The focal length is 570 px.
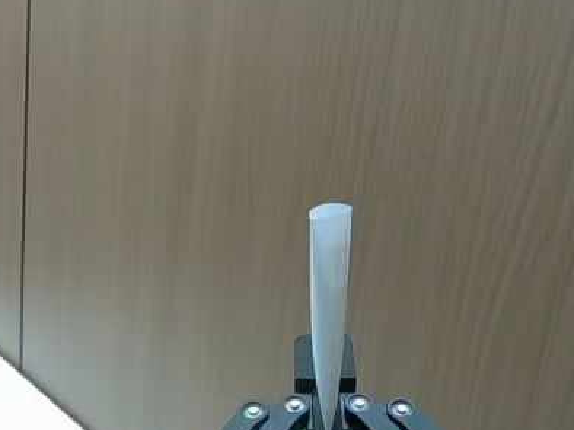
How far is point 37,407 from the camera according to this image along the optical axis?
0.63 metres

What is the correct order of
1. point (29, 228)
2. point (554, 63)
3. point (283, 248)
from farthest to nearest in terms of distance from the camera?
point (29, 228) → point (283, 248) → point (554, 63)

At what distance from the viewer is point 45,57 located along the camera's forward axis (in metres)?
0.57

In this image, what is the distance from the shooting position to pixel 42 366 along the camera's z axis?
0.66 metres

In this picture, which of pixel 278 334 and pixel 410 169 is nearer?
pixel 410 169

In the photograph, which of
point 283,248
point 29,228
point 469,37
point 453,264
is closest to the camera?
point 469,37

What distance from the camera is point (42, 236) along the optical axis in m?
0.62

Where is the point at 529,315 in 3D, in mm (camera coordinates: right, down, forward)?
(128, 53, 302)

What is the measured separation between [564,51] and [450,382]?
0.19 metres

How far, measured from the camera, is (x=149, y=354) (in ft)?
1.71

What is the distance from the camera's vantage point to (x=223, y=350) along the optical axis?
1.498ft

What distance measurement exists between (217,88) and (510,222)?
0.758ft

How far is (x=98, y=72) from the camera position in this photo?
20.36 inches

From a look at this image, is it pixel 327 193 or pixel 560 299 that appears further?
pixel 327 193

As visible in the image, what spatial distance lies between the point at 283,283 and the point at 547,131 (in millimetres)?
202

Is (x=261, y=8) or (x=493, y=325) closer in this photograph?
(x=493, y=325)

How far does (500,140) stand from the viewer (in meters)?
0.30

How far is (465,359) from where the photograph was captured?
0.33 metres

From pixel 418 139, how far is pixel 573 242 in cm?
9.9

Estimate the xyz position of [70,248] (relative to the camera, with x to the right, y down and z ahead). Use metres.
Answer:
(-0.222, 0.034, 0.585)

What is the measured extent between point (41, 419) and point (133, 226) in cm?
26.4

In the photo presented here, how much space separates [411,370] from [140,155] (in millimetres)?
288

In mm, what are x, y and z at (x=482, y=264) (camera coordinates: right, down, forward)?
(108, 27, 314)
